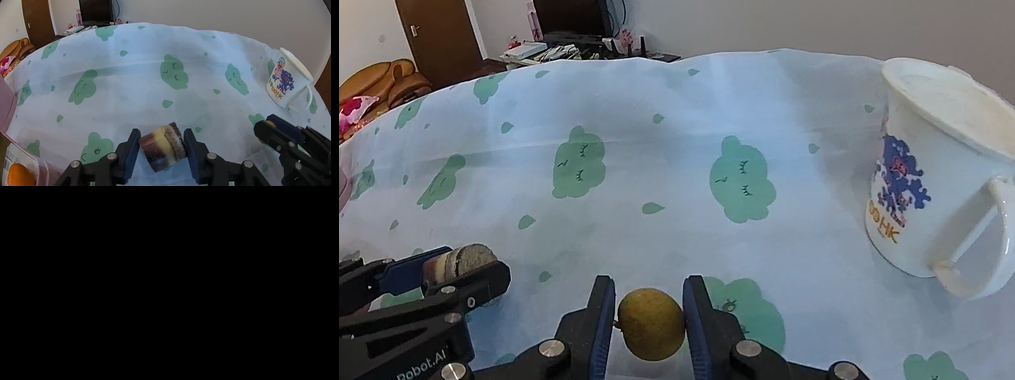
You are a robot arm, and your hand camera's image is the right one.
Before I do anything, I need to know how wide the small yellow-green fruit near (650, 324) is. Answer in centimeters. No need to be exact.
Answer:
2 centimeters.
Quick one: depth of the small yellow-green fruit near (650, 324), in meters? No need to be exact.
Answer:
0.10 meters.
